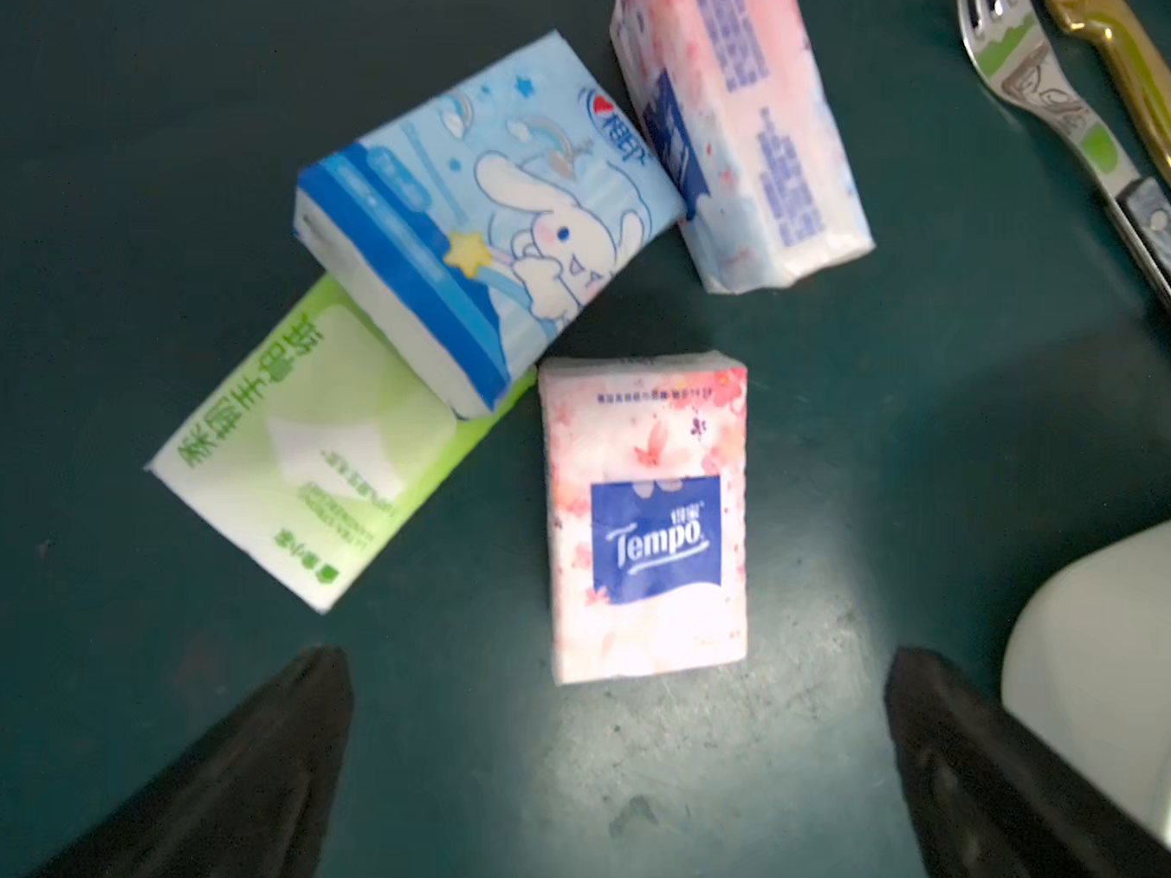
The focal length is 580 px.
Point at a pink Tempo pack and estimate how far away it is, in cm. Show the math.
Pixel: (643, 518)
Edge pixels: (641, 361), (658, 673)
Size in pixels = sqrt((658 - 641)**2 + (673 - 361)**2) = 312 px
Physical size ~ 6.7 cm
Depth = focal length * physical size / size in pixels = 580 * 6.7 / 312 = 12.5 cm
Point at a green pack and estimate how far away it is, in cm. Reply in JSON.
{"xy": [310, 444], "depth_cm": 13.1}
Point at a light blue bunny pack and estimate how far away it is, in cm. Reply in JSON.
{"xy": [492, 228], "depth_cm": 11.7}
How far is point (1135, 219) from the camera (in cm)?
17.5
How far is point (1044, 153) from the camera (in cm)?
17.9
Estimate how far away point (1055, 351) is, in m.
0.184
